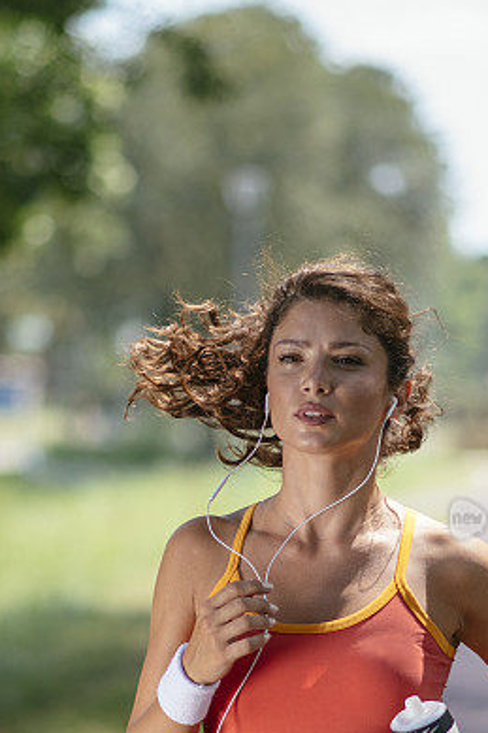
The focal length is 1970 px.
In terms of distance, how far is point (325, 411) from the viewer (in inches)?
126

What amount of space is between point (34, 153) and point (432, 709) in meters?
16.3

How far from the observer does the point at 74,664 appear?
1767 cm

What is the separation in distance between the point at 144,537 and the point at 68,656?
1290 cm

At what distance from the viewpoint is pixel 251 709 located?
3089 millimetres

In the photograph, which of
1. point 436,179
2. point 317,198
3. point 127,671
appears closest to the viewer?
point 127,671

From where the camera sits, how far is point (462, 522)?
4825mm

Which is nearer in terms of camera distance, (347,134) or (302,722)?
(302,722)

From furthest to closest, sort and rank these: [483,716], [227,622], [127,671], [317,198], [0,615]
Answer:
[317,198] > [0,615] > [127,671] > [483,716] > [227,622]

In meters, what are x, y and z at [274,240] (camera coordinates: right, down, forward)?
(0.06, -0.24, 3.77)

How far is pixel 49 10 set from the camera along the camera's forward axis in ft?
50.6

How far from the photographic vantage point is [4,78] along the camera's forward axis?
1906cm

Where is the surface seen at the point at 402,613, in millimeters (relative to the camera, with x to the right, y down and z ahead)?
(256, 398, 3162)

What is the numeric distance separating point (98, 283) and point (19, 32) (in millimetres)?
40594

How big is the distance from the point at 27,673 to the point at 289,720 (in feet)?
46.9

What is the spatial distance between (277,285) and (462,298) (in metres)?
75.3

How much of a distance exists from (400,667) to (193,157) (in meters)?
54.4

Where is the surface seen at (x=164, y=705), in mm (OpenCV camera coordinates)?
(-127, 541, 3120)

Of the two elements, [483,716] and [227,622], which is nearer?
[227,622]

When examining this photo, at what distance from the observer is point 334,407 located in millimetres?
3194

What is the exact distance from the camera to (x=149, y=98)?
185 ft

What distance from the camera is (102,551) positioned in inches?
1138

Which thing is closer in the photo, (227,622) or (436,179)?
(227,622)
